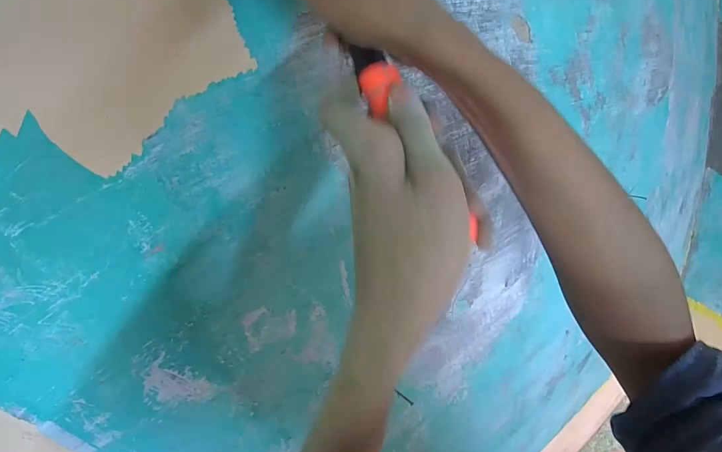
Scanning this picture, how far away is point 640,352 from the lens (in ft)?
0.670

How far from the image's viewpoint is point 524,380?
88.9 centimetres

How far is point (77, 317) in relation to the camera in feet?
0.943

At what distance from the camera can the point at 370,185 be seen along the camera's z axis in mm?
188

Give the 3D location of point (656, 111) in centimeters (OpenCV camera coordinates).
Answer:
(68.6, -31.5, 77.1)

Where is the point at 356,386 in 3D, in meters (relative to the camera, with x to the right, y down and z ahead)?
(-0.003, 0.084, 0.205)

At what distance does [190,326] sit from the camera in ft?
1.184

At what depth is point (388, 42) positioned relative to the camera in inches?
8.11

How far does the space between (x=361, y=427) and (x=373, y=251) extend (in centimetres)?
10.3

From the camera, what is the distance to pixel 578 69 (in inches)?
21.68

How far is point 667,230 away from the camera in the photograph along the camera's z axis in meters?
1.187

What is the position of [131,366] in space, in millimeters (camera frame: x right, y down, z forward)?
(-220, 120, 327)

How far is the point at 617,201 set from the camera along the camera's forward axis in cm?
19.2
